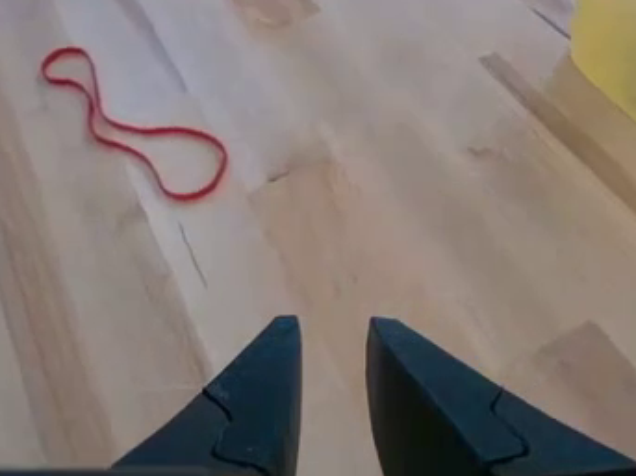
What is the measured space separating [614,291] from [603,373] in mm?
33

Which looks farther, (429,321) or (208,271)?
(208,271)

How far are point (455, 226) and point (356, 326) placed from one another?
60 mm

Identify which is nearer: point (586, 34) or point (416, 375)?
point (416, 375)

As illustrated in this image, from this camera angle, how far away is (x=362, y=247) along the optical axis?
9.97 inches

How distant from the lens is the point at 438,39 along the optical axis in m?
0.313

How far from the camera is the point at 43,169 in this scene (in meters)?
0.298

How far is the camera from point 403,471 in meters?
0.086

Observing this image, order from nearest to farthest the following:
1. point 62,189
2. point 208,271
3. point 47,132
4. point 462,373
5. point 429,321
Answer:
point 462,373, point 429,321, point 208,271, point 62,189, point 47,132

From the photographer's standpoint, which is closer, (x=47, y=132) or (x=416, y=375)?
(x=416, y=375)

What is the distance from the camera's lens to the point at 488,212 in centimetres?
25.5

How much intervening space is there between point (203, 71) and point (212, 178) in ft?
0.243

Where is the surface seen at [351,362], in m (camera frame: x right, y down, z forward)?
(0.012, 0.047, 0.228)

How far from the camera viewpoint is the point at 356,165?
276 mm

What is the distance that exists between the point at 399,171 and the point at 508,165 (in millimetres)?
47

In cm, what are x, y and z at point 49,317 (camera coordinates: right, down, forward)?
(-11.5, 3.4, 25.2)

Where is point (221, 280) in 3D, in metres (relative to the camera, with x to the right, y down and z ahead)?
(-0.041, 0.018, 0.252)

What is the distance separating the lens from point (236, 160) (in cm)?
28.6

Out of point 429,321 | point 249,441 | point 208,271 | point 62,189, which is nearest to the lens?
point 249,441

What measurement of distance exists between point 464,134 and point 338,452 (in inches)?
5.98

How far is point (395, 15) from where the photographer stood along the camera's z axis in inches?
12.85

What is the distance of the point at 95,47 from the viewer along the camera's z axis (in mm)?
343

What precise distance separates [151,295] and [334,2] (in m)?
0.195
